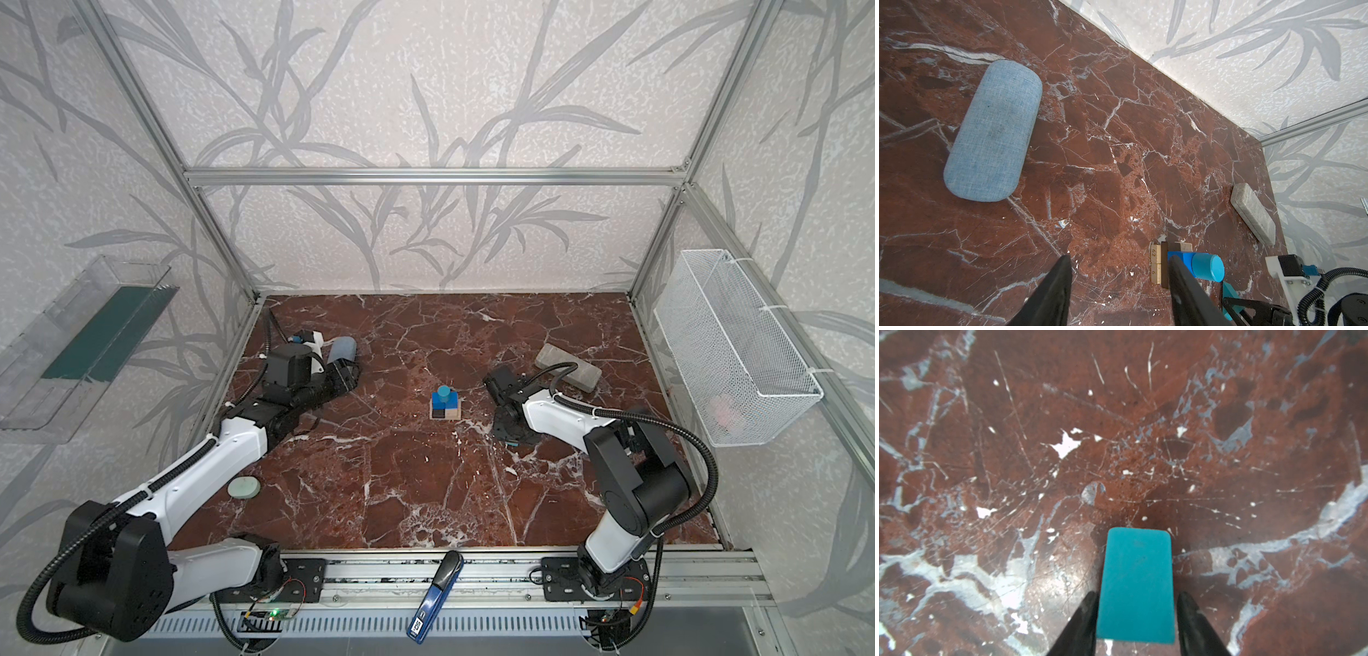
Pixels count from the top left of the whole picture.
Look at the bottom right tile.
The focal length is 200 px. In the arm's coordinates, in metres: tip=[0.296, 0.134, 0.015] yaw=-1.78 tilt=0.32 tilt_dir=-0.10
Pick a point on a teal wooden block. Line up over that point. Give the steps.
Teal wooden block: at (1137, 585)
Spot straight below the gripper: (1133, 601)
Gap right in the image ≈ 0.002 m
Gap up in the image ≈ 0.015 m
Image right, in the arm's axes = (cos(yaw), sin(yaw)) = (cos(-1.78), sin(-1.78)) = (-0.208, -0.978)
Image up, in the arm's axes = (-sin(yaw), cos(yaw)) = (0.978, -0.208)
Move = gap right × image right + gap up × image up = 0.002 × (-0.208, -0.978) + 0.015 × (0.978, -0.208) = (0.014, -0.005) m
Goal = tip + move = (0.296, 0.134) + (0.014, -0.005) = (0.310, 0.129) m
Distance to move = √(0.014² + (-0.005)²) = 0.015 m
Lined up to begin with (within 0.02 m)? 0.015 < 0.02, so yes
